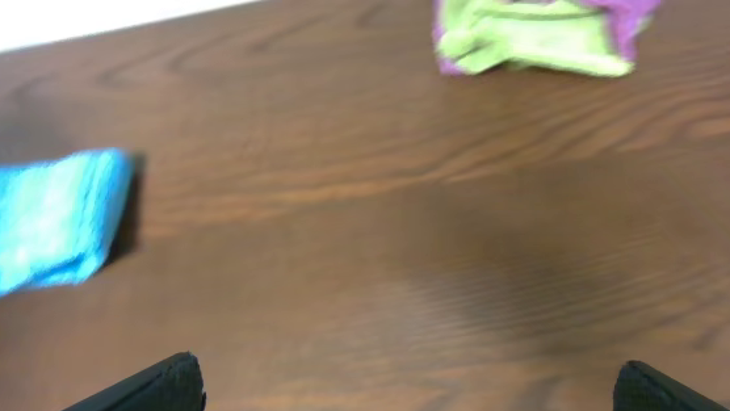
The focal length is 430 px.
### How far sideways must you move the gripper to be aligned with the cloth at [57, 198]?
It comes to 0.314 metres to the left.

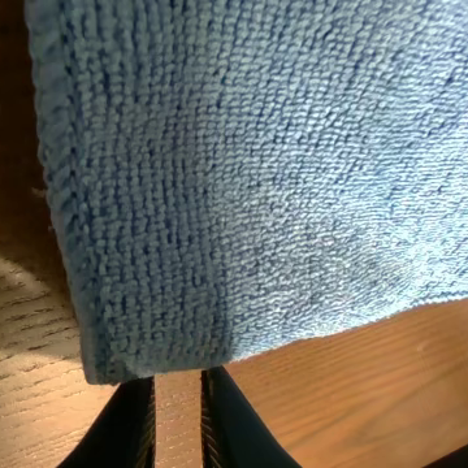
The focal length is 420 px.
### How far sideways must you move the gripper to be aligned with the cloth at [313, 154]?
It comes to 0.025 metres to the right.

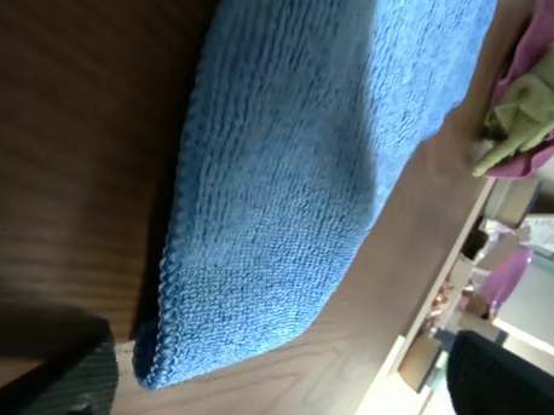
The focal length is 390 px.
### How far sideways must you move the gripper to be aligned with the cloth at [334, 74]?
It comes to 0.016 metres to the right.

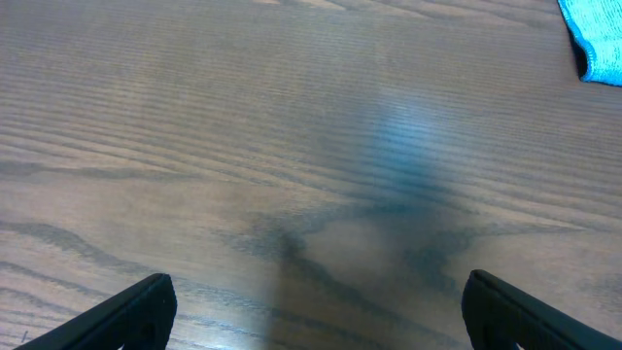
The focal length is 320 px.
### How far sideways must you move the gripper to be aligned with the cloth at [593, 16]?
It comes to 0.238 metres to the right.

